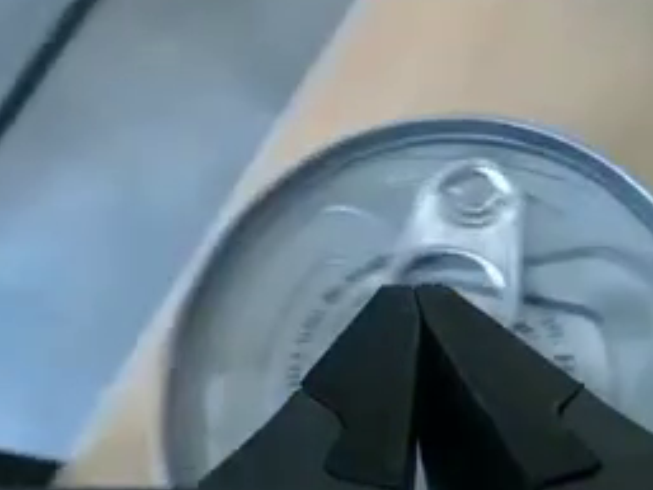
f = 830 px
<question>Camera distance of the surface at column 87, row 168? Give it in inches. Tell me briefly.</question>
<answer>From the lens, the surface at column 87, row 168 is about 61.5 inches away.</answer>
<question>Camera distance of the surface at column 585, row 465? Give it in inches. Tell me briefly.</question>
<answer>From the lens, the surface at column 585, row 465 is about 2.4 inches away.</answer>
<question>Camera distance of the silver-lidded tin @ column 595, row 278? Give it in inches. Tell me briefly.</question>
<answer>From the lens, the silver-lidded tin @ column 595, row 278 is about 4.7 inches away.</answer>
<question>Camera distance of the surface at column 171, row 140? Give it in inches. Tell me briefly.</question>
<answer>From the lens, the surface at column 171, row 140 is about 59.4 inches away.</answer>
